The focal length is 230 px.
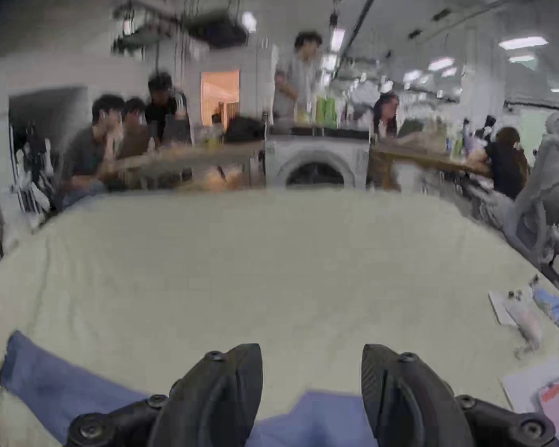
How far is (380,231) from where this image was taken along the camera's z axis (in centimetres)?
56.6

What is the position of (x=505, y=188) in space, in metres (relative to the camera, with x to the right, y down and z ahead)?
(1.286, -0.257, 0.855)

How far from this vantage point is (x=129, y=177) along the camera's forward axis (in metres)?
1.414

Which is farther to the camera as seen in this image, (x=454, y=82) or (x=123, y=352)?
(x=454, y=82)

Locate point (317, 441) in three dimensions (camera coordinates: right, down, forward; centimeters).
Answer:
(2.9, 21.3, 14.9)

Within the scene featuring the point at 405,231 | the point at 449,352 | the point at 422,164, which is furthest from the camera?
the point at 422,164

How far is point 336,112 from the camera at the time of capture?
1120 millimetres

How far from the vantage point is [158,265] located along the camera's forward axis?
0.462 m

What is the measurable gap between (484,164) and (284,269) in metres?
1.486

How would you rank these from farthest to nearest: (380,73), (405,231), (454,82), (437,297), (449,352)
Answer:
(380,73) > (454,82) > (405,231) > (437,297) > (449,352)

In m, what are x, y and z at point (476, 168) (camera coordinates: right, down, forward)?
(1.194, -0.391, 1.017)

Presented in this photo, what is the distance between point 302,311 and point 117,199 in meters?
1.216

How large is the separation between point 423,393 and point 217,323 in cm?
31.2

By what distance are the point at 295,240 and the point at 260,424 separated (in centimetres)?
40.7

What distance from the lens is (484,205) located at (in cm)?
78.8

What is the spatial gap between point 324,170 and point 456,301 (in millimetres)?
1057

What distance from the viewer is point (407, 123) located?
133.8 cm

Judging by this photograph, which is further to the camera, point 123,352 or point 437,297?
point 437,297

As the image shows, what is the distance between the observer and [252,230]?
605mm

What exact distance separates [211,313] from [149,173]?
136.4 centimetres

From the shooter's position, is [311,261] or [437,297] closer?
[437,297]

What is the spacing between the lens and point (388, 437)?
0.049m

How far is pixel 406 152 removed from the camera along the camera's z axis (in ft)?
3.563
